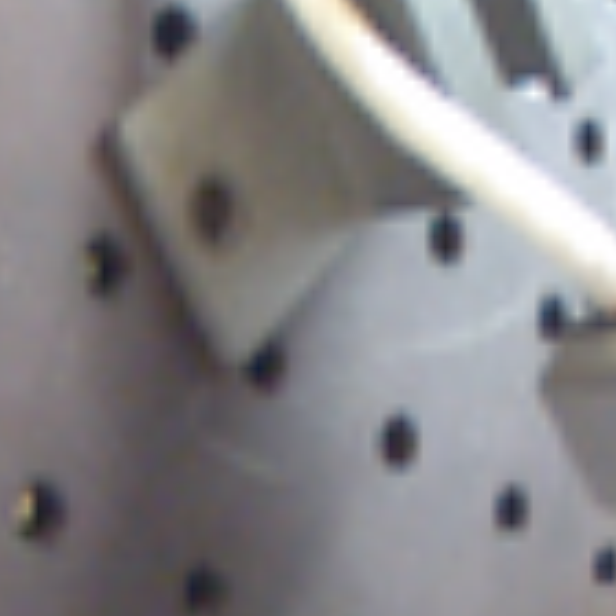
What depth would a depth sensor at the camera report for the point at column 159, row 126, in cm? Answer: 13.9 cm
Any idea how far the point at column 159, row 126 is from the point at column 500, row 104, in cm? Answer: 4.1 cm
Where along the depth axis is the point at column 533, row 423, counting from the camera, in cm? Answer: 18.0 cm
Depth reading at the point at column 214, row 137, in cm? Answer: 14.4 cm
In this picture, how far from the camera is the point at column 335, row 489, in cm? Answer: 15.9 cm
